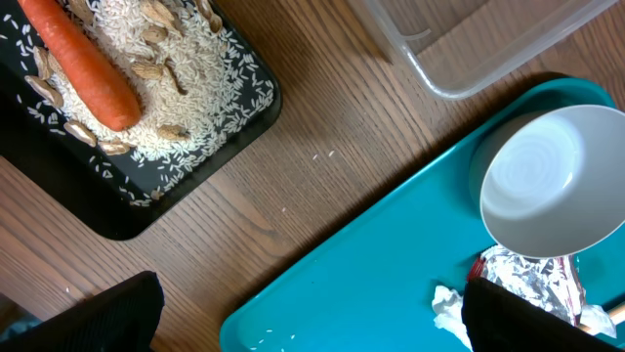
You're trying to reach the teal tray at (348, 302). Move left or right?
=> right
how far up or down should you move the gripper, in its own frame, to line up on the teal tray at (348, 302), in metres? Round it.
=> 0.18 down
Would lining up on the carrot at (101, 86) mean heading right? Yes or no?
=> no
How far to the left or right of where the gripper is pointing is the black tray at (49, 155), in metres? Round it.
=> 0.21 left
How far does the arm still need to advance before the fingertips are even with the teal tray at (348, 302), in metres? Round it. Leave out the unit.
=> 0.16
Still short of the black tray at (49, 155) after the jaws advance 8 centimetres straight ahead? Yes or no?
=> yes
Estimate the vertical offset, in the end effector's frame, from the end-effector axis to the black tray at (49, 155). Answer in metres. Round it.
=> 0.02 down
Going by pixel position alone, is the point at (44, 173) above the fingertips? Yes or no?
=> yes
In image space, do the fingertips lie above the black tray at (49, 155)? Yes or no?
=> no
